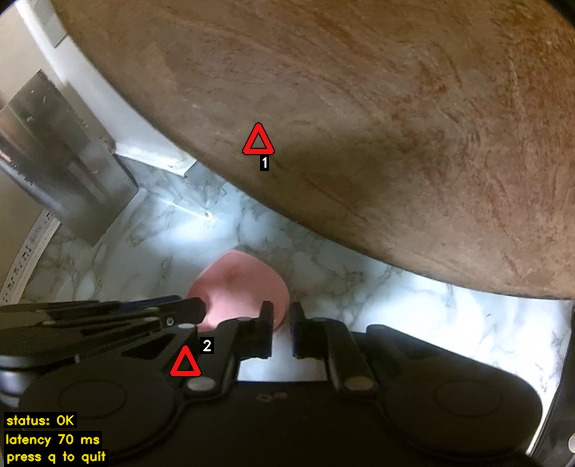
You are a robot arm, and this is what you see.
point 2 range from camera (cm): 7
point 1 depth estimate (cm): 12
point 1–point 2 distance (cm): 10
